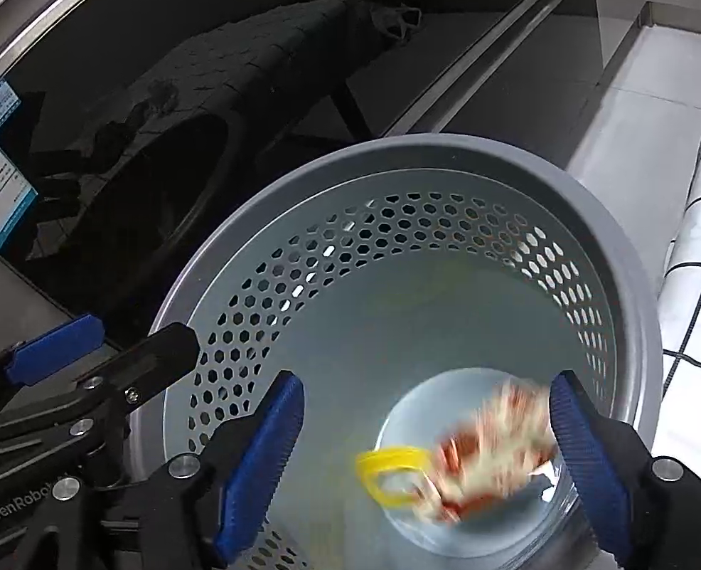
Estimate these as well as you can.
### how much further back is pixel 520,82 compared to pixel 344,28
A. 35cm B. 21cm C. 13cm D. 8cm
B

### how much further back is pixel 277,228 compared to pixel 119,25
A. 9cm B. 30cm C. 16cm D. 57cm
A

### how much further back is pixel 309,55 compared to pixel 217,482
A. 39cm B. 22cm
B

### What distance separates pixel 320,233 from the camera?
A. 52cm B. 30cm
B

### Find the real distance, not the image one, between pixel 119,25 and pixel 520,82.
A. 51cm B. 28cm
A

